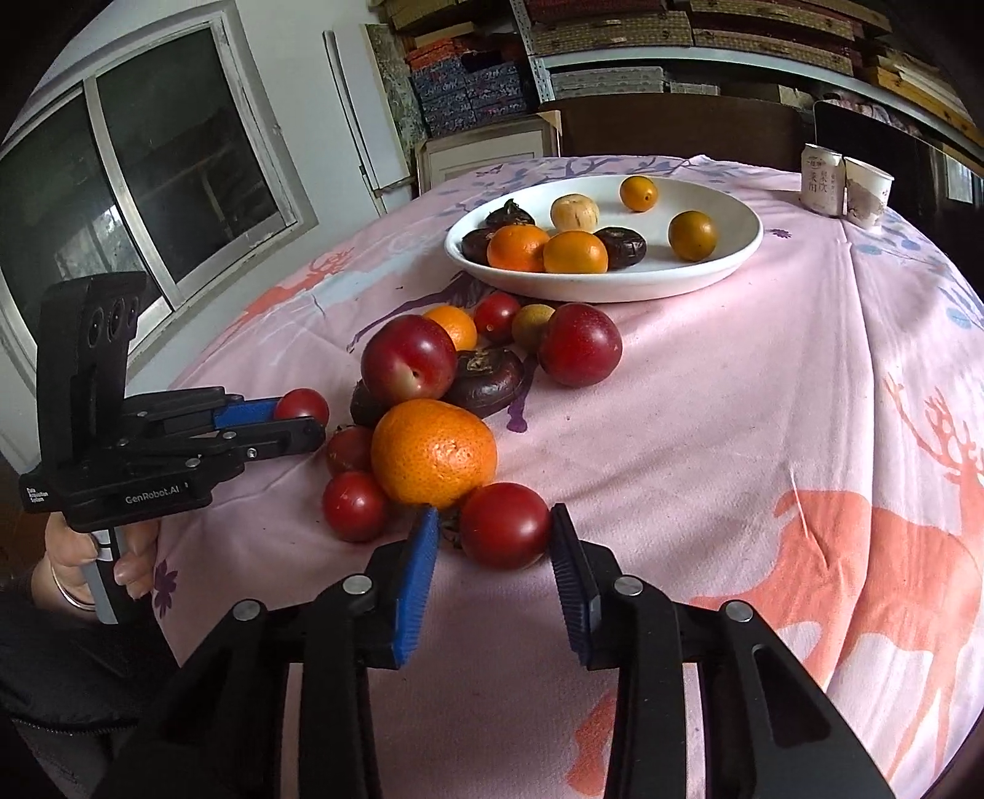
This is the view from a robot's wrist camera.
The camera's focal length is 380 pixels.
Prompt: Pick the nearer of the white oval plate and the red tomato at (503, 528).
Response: The red tomato.

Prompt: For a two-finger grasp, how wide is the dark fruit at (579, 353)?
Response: 1.4 inches.

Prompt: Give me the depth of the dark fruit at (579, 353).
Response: 6.3 inches.

